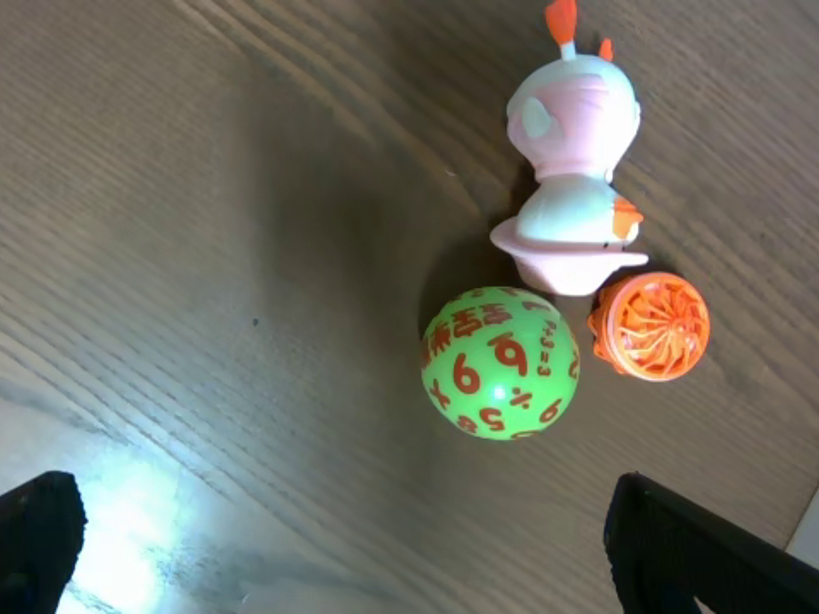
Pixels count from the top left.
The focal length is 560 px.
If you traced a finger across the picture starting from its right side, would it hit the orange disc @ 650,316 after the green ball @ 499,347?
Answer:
no
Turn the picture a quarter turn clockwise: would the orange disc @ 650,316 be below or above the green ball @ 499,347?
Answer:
below
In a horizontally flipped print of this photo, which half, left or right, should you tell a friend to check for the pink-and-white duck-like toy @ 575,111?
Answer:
left
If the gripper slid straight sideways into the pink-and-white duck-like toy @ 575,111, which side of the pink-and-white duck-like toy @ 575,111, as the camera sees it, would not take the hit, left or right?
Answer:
right
